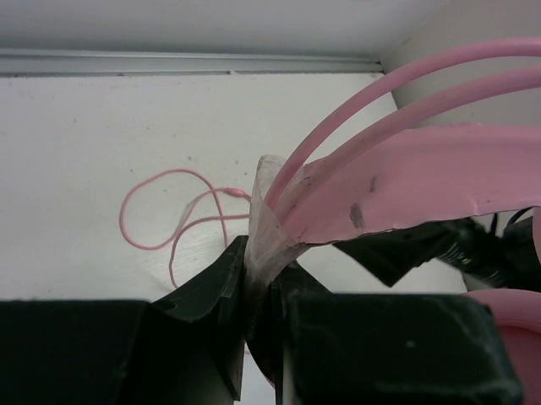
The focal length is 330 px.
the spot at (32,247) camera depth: 42.8 centimeters
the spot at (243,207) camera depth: 59.4 centimeters
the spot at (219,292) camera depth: 8.5 centimeters
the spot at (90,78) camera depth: 52.3 centimeters
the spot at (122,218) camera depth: 48.9 centimeters
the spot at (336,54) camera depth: 85.3 centimeters
